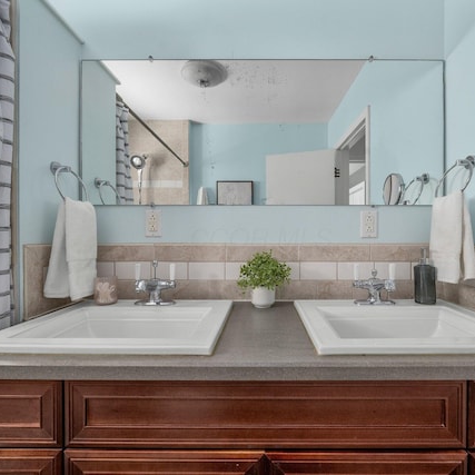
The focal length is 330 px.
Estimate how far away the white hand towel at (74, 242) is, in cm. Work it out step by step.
Endpoints: (83, 201), (67, 298)
True span ≈ 37.2 cm
Span in pixels = √((83 - 67)² + (298 - 201)²) = 98 px
Depth = focal length × true span / span in pixels = 330 × 37.2 / 98 = 125.3 cm
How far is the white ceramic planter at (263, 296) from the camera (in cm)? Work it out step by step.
Endpoints: (250, 296), (275, 296)
True span ≈ 10.0 cm
Span in pixels = 275 - 250 = 25 px
Depth = focal length × true span / span in pixels = 330 × 10.0 / 25 = 132.0 cm
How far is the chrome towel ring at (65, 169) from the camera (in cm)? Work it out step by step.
Endpoints: (51, 162), (87, 200)
True span ≈ 20.5 cm
Span in pixels = √((87 - 51)² + (200 - 162)²) = 52 px
Depth = focal length × true span / span in pixels = 330 × 20.5 / 52 = 130.1 cm
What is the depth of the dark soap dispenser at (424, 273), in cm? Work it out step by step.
Endpoints: (424, 248), (425, 304)
True span ≈ 22.4 cm
Span in pixels = √((425 - 424)² + (304 - 248)²) = 56 px
Depth = focal length × true span / span in pixels = 330 × 22.4 / 56 = 132.0 cm
